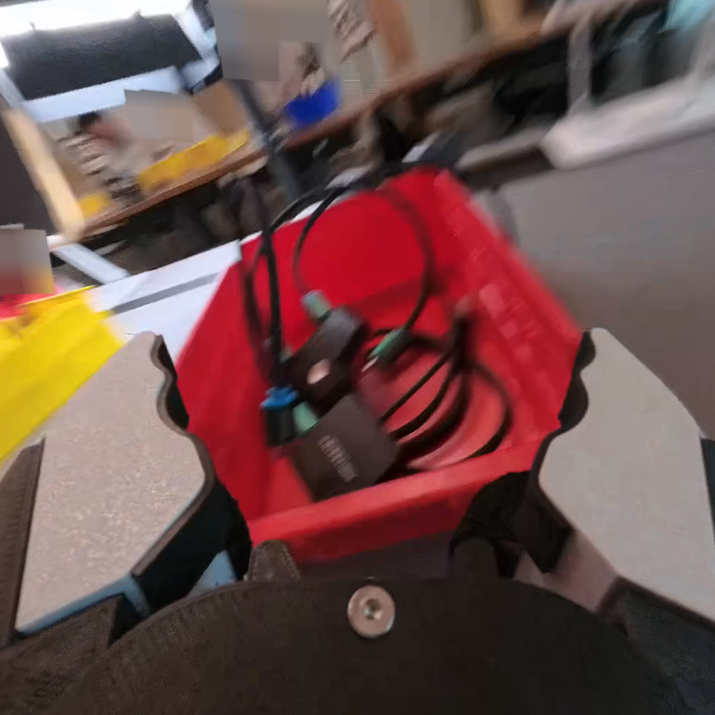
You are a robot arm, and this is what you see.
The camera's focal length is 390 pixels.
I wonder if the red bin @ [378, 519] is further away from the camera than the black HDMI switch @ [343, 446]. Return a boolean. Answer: False
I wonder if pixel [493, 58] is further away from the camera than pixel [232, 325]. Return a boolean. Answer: True
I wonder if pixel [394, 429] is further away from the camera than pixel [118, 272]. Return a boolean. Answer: False
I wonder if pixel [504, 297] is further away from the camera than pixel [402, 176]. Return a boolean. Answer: False
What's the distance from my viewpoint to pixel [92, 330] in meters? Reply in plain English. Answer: Roughly 0.557 m.
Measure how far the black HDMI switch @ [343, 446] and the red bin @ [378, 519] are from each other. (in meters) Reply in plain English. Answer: 0.059 m
